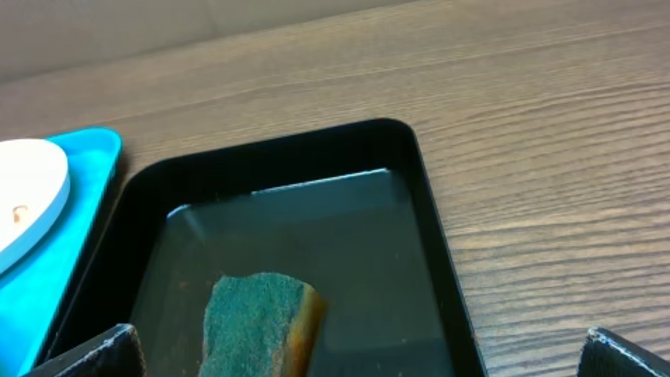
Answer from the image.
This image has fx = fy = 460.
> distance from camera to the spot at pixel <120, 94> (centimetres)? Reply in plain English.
The spot at pixel <120, 94> has a depth from the camera of 50.7cm.
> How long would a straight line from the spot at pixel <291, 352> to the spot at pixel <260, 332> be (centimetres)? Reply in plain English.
The direct distance between the spot at pixel <291, 352> and the spot at pixel <260, 332> works out to 1.7cm.
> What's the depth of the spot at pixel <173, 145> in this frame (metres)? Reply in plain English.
In this image, the depth of the spot at pixel <173, 145> is roughly 0.406m.
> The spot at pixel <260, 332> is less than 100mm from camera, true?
no
